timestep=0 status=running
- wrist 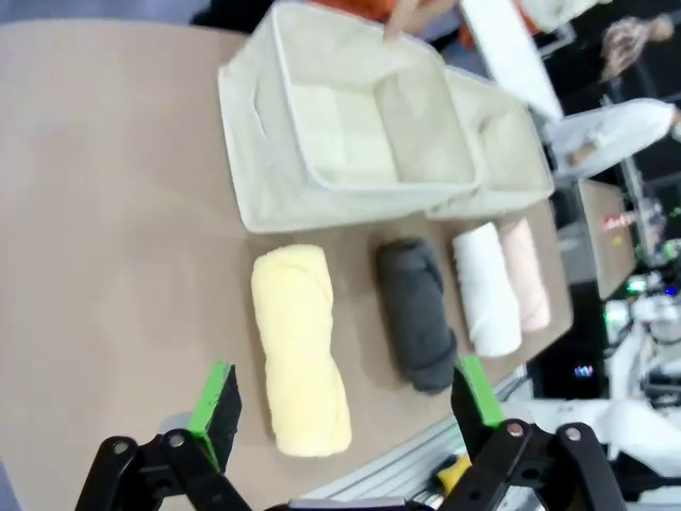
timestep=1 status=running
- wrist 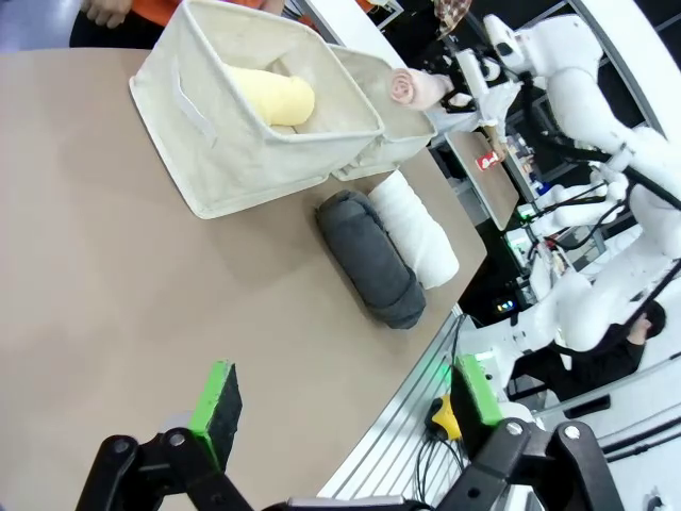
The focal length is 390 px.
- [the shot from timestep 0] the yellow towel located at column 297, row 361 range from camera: 356 mm
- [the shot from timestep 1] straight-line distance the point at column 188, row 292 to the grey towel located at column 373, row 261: 250 mm
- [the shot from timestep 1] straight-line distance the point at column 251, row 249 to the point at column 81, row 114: 255 mm
